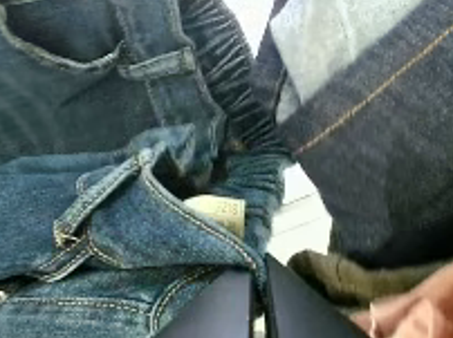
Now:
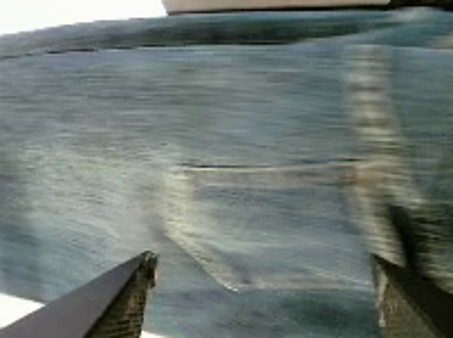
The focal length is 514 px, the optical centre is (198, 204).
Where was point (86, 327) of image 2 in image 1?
on the gripper
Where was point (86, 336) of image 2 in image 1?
on the gripper
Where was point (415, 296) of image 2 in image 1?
on the gripper
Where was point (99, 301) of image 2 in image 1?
on the gripper
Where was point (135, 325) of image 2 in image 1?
on the gripper
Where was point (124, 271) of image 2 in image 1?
on the gripper
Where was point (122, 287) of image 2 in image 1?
on the gripper
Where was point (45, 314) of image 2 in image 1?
on the gripper
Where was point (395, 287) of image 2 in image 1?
on the gripper
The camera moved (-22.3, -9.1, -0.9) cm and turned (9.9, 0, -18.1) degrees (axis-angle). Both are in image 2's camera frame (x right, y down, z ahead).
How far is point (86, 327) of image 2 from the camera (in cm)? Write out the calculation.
In image 1: it moves with the camera, so can't triangulate
Depth: about 12.1 cm
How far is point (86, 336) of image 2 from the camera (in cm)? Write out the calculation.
In image 1: it moves with the camera, so can't triangulate
Depth: about 12.0 cm
